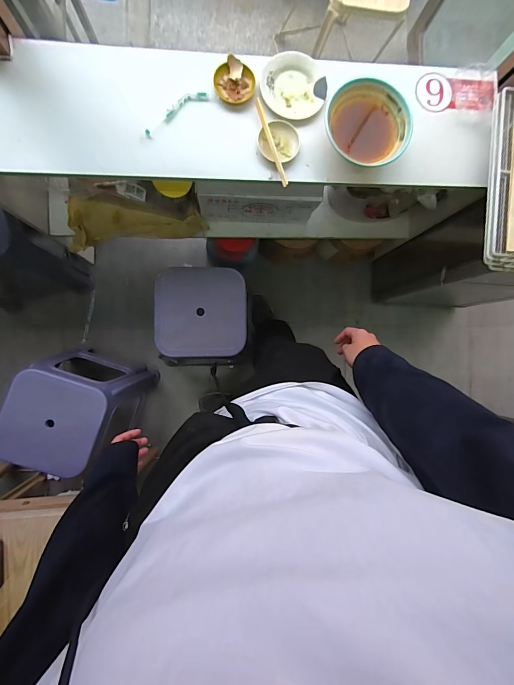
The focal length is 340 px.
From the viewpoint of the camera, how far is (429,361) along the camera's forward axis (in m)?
1.549

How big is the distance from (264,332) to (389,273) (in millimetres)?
619

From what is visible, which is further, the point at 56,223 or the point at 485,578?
the point at 56,223

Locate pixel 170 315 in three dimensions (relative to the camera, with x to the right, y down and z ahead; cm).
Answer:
(-25.5, -7.8, 100.2)

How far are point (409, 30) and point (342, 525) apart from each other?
2.200 meters

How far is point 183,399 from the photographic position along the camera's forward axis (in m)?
1.475

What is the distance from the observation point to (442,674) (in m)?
0.140

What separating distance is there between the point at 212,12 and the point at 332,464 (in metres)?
2.039

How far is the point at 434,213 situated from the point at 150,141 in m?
0.880

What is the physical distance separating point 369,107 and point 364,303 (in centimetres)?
86.1

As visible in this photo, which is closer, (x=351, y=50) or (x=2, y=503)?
(x=2, y=503)

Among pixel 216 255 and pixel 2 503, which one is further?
pixel 216 255

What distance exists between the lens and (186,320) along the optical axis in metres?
1.007

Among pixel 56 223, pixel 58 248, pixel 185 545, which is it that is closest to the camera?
pixel 185 545

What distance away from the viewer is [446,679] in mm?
139

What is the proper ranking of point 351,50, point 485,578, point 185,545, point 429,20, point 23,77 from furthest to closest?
point 351,50
point 429,20
point 23,77
point 185,545
point 485,578

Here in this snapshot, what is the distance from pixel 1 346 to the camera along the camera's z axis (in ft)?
4.677

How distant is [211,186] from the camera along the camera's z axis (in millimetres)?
909

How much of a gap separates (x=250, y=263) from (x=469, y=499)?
1124 mm

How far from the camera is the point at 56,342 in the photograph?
1497 millimetres

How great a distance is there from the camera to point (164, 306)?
998mm

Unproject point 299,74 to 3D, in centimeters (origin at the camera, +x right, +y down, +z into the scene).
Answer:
(9.5, -60.1, 76.4)

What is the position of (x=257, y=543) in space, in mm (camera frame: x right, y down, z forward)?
(0, 139, 235)
